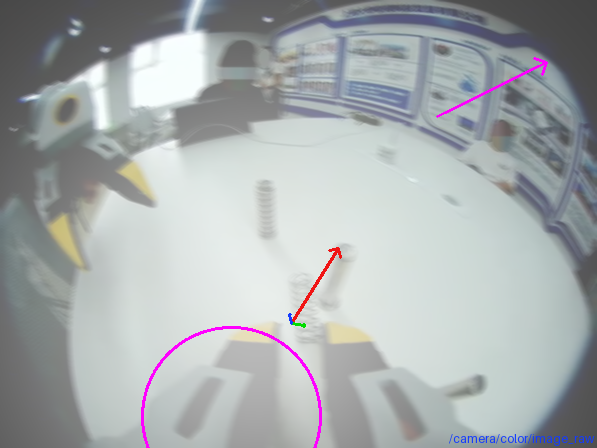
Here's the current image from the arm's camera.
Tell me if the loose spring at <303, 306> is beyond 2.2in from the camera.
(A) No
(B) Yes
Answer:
B
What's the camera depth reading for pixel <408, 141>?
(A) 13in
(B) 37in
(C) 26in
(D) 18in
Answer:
C
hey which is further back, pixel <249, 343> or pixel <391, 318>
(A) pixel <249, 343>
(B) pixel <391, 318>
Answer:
B
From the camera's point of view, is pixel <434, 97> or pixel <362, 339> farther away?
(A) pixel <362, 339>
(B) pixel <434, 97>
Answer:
B
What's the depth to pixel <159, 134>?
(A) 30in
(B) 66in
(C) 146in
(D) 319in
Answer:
B
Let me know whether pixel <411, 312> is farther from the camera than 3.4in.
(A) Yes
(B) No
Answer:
A
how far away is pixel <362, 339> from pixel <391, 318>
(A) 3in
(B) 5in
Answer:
A
